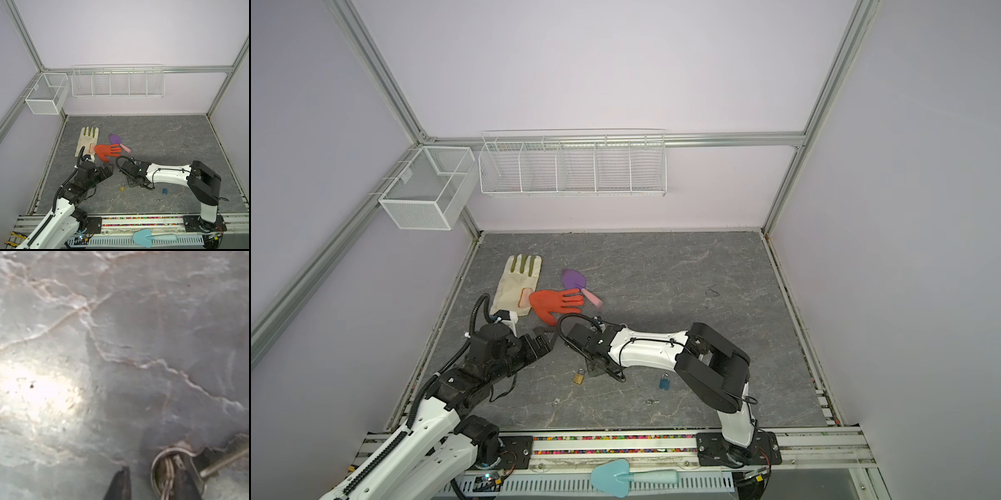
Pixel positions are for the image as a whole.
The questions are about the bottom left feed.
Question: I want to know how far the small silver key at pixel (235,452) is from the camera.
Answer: 10.7 centimeters, roughly.

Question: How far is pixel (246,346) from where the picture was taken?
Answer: Roughly 9.6 centimeters.

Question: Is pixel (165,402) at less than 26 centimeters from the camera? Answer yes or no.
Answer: Yes

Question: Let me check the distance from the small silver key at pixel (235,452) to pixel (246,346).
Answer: About 3.3 centimeters apart.

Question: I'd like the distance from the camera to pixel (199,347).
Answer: 9.8 centimeters.

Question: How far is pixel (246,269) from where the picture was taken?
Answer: That's 8.9 centimeters.

